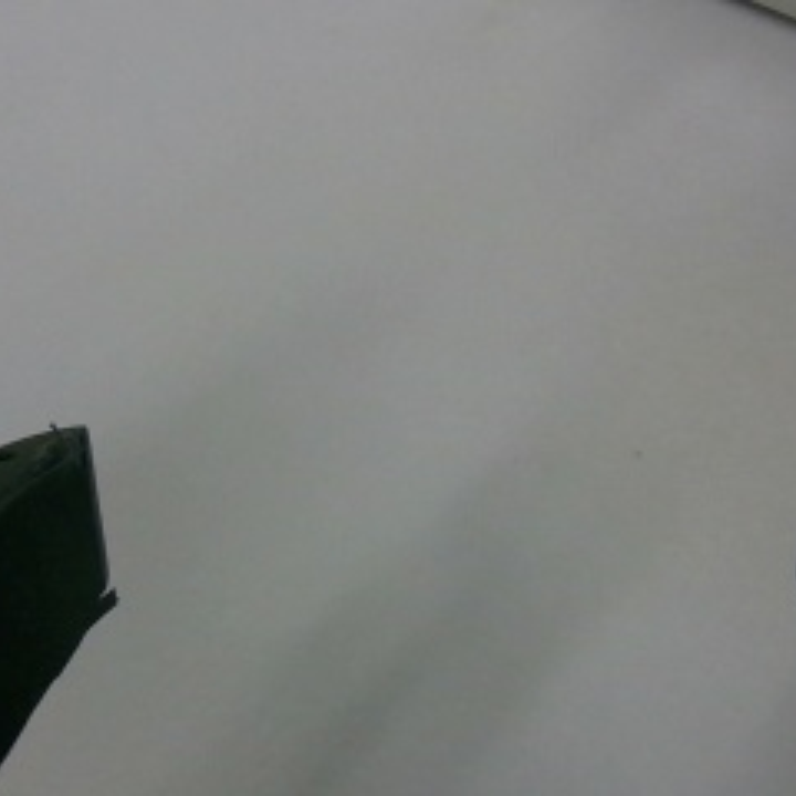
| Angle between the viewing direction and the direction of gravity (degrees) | 33 |
